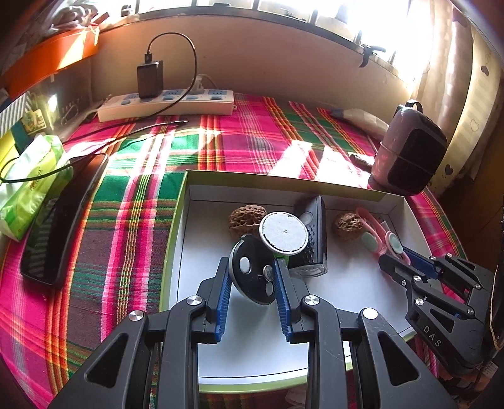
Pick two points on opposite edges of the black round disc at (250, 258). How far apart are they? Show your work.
True size ≈ 4.0 cm
Edge pixels: (250, 234), (252, 300)
Size in pixels = √((252 - 250)² + (300 - 234)²) = 66 px
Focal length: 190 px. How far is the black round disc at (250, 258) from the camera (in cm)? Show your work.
Depth = focal length · true size / size in pixels = 190 · 4.0 / 66 = 11.5 cm
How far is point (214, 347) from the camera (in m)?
0.100
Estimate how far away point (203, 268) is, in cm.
13.3
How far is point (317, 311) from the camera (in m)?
0.070
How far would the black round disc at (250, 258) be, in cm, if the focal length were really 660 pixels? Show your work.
Depth = focal length · true size / size in pixels = 660 · 4.0 / 66 = 40.0 cm
